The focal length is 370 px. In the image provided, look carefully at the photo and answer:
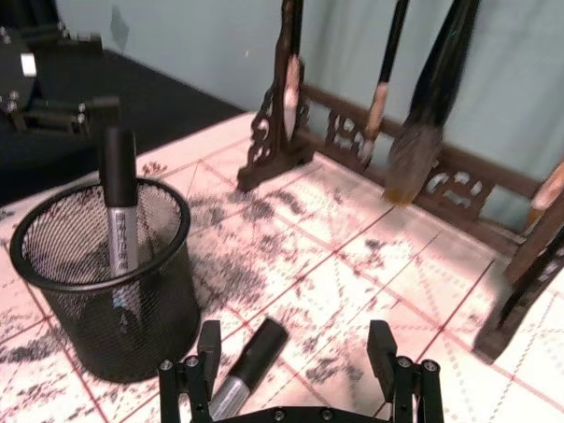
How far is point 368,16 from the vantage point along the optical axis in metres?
0.370

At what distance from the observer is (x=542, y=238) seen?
22.6 centimetres

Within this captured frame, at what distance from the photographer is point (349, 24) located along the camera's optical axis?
1.269 feet

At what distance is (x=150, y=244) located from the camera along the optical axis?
0.250m

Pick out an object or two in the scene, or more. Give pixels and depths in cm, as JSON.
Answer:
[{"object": "pen holder", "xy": [101, 301], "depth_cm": 17.6}, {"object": "marker", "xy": [247, 364], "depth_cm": 22.3}]

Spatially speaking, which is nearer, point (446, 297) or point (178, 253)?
point (178, 253)

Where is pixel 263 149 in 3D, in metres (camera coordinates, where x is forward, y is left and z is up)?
(0.377, 0.019, 0.063)

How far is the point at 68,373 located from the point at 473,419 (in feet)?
0.826

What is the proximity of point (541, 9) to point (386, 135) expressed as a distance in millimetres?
150

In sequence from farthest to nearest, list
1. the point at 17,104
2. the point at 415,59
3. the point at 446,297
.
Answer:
the point at 415,59 → the point at 446,297 → the point at 17,104

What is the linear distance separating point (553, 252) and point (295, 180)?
242 mm

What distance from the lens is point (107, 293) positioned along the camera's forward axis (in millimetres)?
174

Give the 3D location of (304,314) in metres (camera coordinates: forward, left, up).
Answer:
(0.271, -0.017, -0.076)

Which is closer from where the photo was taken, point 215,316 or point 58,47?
point 215,316

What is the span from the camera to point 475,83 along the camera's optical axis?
33.1 centimetres

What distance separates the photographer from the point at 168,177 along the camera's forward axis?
1.300 feet

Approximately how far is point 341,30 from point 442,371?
340 mm

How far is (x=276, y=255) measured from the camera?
12.38 inches
